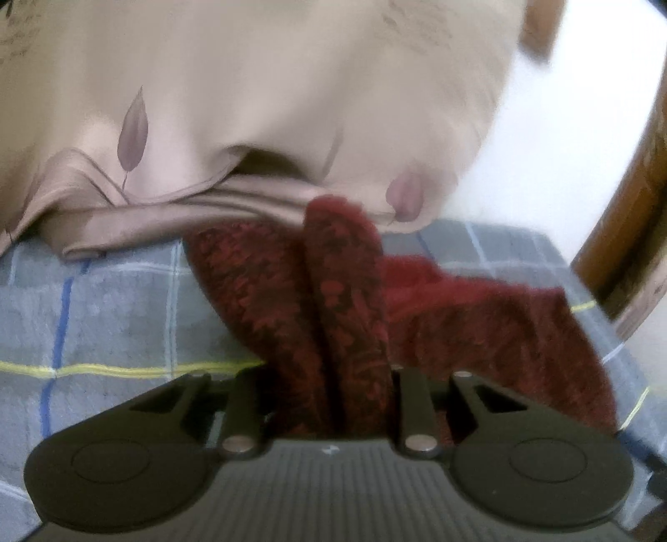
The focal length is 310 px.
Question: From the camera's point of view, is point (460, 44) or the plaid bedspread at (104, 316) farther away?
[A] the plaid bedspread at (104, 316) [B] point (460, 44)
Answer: B

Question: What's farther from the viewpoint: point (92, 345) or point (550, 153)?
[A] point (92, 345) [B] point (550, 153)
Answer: B

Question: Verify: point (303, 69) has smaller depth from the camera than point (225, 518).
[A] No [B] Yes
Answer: A

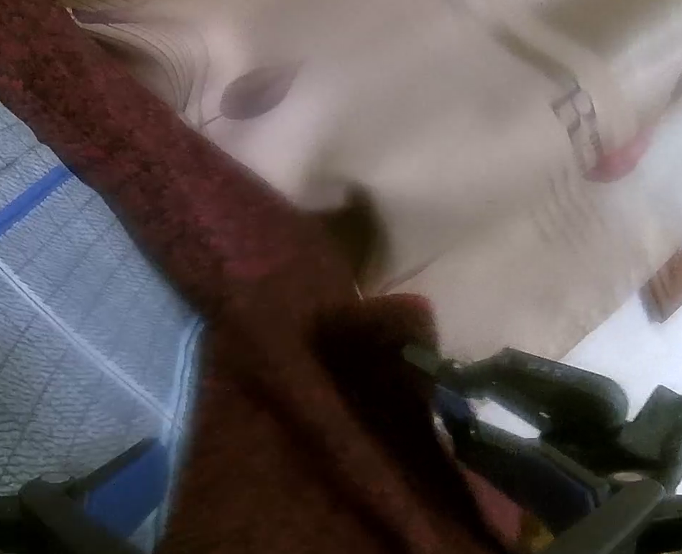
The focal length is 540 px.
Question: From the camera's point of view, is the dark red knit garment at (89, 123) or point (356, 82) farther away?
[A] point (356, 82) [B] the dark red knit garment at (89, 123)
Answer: A

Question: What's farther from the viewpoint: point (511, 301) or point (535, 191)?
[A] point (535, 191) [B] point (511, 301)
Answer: B

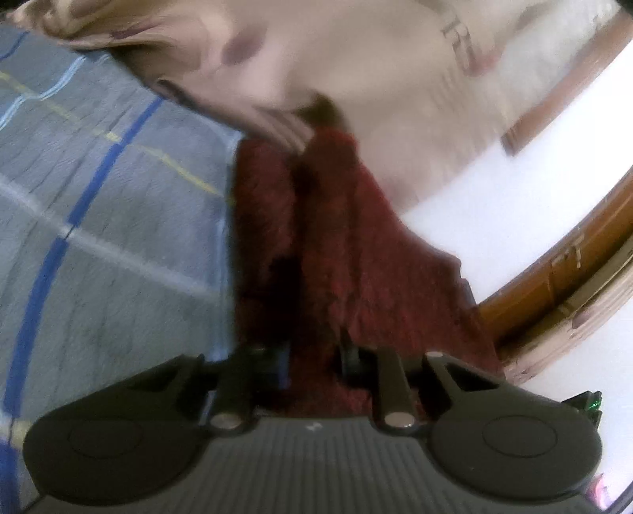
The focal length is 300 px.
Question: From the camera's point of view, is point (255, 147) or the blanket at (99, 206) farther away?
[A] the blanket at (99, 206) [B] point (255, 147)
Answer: B

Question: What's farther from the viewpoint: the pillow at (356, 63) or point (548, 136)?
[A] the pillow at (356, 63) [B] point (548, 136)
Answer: B

